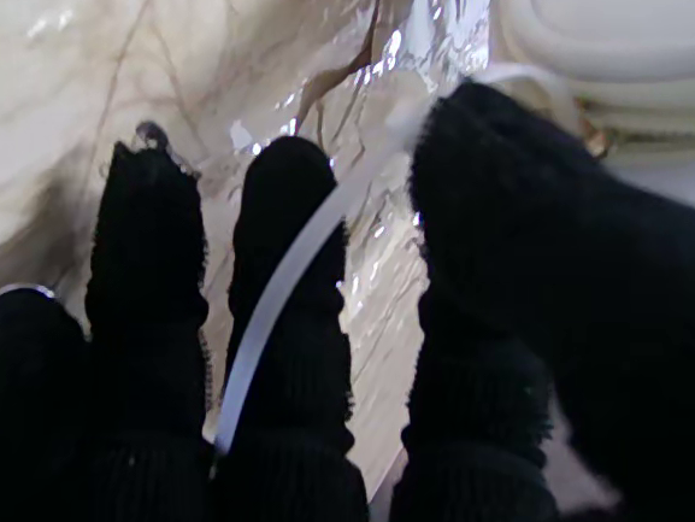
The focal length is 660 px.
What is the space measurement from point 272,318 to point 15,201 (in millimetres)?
48

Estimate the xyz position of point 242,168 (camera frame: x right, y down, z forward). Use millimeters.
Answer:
(-27, -24, 167)

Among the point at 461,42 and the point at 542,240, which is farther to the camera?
the point at 461,42

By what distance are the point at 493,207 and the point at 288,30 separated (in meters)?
0.110

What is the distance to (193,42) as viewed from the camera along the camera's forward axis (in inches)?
5.17

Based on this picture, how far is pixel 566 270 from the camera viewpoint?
0.063 meters

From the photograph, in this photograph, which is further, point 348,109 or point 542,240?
point 348,109

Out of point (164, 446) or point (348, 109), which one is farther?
point (348, 109)

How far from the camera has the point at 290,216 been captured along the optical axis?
112 millimetres

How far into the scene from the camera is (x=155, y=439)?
89 millimetres

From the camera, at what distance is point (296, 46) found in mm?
170

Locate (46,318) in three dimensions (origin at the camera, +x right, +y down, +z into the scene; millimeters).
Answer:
(-44, 8, 91)

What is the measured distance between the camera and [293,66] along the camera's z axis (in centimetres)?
17.2

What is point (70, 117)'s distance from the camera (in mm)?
108

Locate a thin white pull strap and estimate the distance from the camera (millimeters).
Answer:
(281, 292), 109 millimeters

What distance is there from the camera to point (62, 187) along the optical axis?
11.1 cm

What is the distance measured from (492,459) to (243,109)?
9.8cm

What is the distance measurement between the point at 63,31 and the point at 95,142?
0.022 metres
